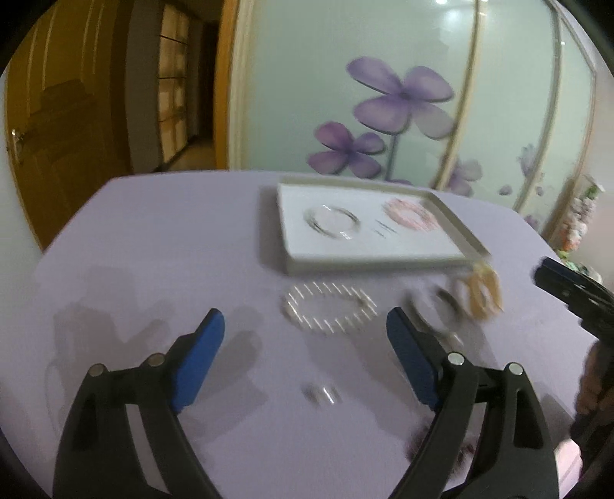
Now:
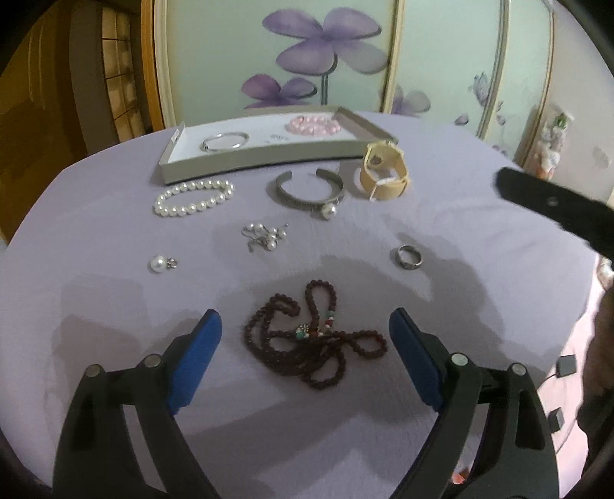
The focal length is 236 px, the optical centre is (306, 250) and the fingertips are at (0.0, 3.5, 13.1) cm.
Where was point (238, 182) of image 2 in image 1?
[370, 292]
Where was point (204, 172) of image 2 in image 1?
[331, 269]
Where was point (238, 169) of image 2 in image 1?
[365, 272]
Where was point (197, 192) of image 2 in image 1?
[332, 298]
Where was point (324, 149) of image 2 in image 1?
[439, 263]
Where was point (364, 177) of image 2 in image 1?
[473, 303]
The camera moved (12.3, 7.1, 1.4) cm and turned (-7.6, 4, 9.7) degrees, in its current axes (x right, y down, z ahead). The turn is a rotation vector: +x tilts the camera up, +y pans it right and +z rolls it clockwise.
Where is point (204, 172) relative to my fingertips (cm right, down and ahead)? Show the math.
In image 1: (331, 269)
Lens distortion: too large to triangulate
Estimated depth ≈ 22.9 cm
Right of the camera ≈ -11.0 cm
Down from the camera ≈ -8.5 cm
Offset = (right, down, depth) − fingertips = (-11.0, -8.5, 22.9) − (0.0, 3.5, 13.1) = (-11.0, -12.0, 9.8) cm
Between the fingers? no
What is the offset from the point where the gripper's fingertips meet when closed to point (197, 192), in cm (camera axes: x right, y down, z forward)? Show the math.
In image 1: (332, 298)
Lens distortion: too large to triangulate
Estimated depth ≈ 21.5 cm
Right of the camera ≈ -11.0 cm
Down from the camera ≈ -5.9 cm
Offset = (right, down, depth) − fingertips = (-11.0, -5.9, 21.5) − (0.0, 3.5, 13.1) = (-11.0, -9.4, 8.4) cm
Between the fingers? no
